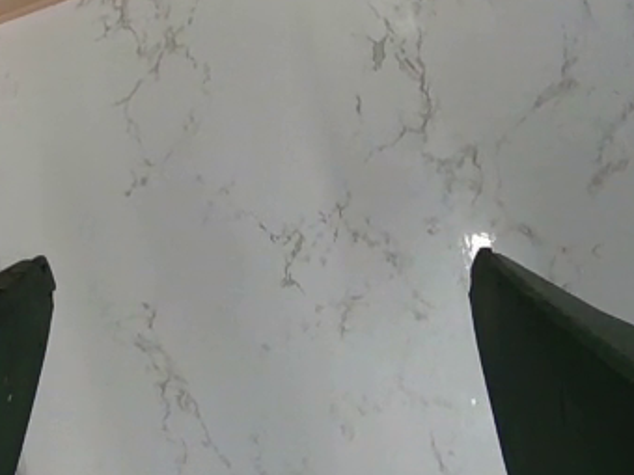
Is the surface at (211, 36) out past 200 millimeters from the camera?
yes
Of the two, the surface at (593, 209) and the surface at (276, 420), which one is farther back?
the surface at (276, 420)
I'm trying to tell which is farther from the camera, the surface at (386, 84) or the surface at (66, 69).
the surface at (66, 69)
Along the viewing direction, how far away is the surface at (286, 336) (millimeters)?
307 millimeters
